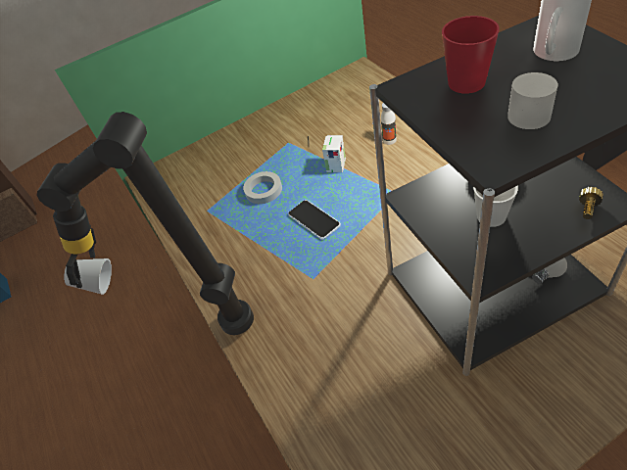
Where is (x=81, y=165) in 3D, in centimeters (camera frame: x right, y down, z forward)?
(-40.3, -12.0, 89.9)

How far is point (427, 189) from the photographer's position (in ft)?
3.516

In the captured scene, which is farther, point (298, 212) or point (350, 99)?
point (350, 99)

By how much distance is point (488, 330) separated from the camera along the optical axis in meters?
1.132

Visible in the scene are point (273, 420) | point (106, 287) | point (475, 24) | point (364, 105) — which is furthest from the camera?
point (364, 105)

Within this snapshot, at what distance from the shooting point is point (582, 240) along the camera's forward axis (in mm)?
928

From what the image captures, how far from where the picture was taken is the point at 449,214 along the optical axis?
1.018m

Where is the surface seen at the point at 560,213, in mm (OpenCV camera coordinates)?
(466, -40, 974)

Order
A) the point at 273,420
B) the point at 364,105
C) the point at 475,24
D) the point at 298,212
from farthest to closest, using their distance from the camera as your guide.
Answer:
the point at 364,105 → the point at 298,212 → the point at 273,420 → the point at 475,24

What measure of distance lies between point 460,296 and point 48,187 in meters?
0.897

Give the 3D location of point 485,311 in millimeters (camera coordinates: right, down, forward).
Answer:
(387, 173, 1163)

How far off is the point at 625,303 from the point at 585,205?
334 mm

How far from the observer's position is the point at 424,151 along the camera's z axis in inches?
61.38

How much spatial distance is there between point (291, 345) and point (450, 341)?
0.360 m

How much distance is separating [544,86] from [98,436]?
1904mm

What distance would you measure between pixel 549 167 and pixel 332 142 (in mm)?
866

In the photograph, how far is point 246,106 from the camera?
5.924 feet

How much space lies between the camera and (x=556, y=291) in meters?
1.166

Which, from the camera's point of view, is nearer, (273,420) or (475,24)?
(475,24)

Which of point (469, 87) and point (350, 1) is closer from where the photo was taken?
point (469, 87)

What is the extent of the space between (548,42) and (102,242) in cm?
231.5

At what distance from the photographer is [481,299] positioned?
89.2cm

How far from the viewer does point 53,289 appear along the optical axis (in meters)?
2.442
